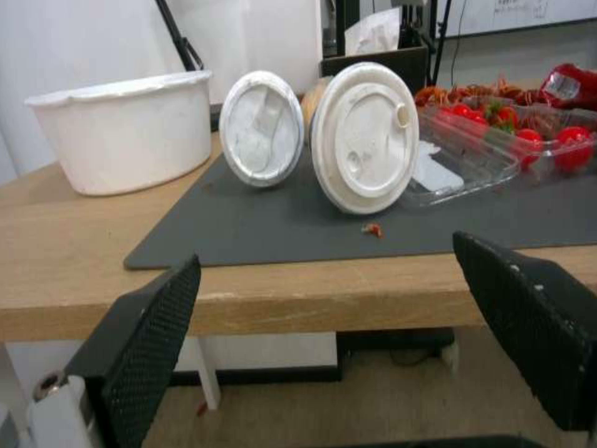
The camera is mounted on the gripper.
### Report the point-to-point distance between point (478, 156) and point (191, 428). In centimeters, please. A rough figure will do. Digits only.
105

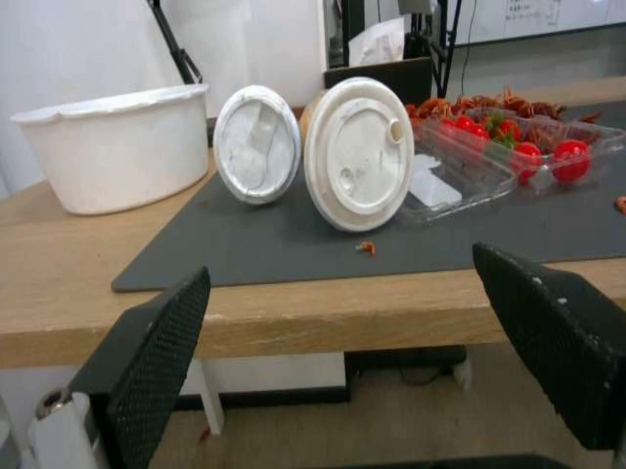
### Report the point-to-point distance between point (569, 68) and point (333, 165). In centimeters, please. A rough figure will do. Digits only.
321

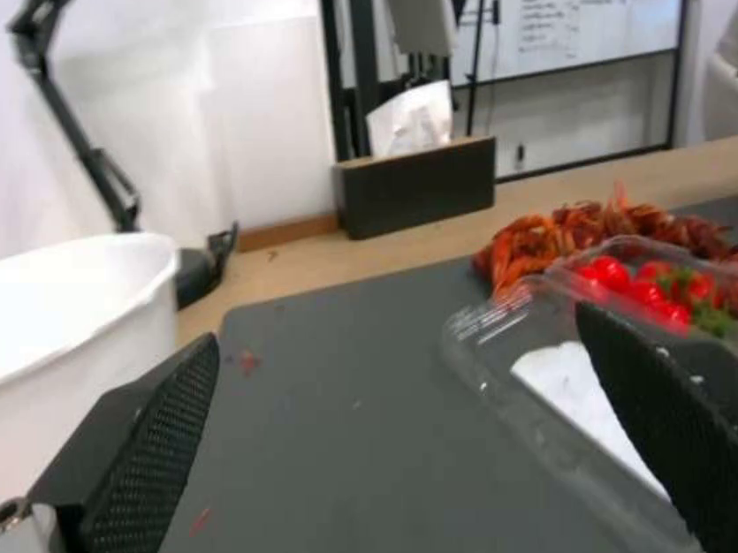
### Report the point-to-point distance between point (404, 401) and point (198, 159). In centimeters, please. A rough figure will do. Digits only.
48

